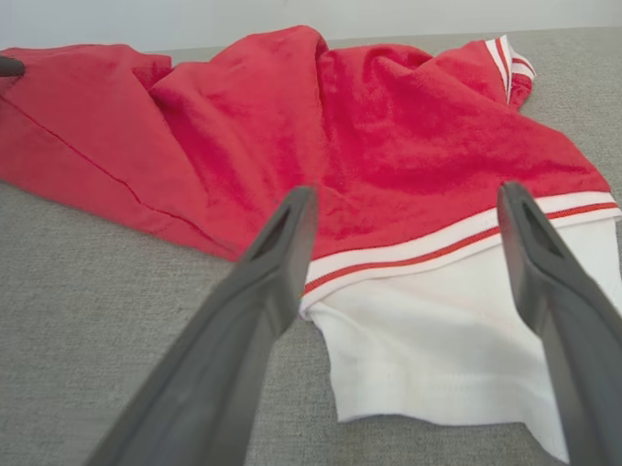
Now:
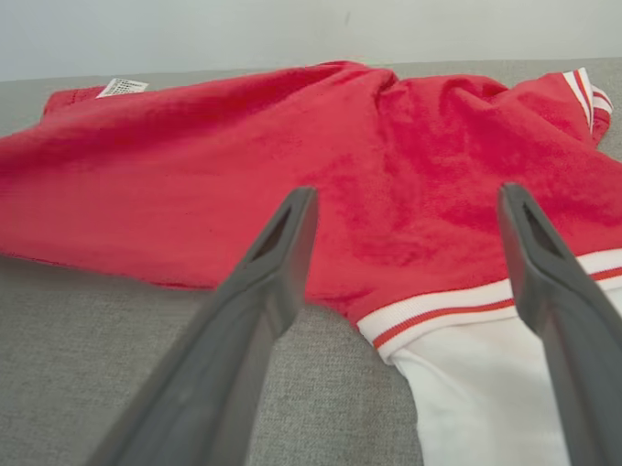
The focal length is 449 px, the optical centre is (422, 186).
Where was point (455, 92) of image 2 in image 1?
[378, 60]
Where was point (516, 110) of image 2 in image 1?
[434, 74]
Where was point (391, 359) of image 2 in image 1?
[308, 313]
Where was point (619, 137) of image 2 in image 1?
[541, 102]
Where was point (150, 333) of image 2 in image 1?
[63, 308]
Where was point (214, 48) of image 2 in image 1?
[146, 29]
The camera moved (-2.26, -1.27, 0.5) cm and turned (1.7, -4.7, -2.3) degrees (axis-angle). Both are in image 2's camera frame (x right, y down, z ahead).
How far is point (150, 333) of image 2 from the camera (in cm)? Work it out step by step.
Match in image 1: (63, 308)
Lens distortion: too large to triangulate
Depth ~ 20.2 cm
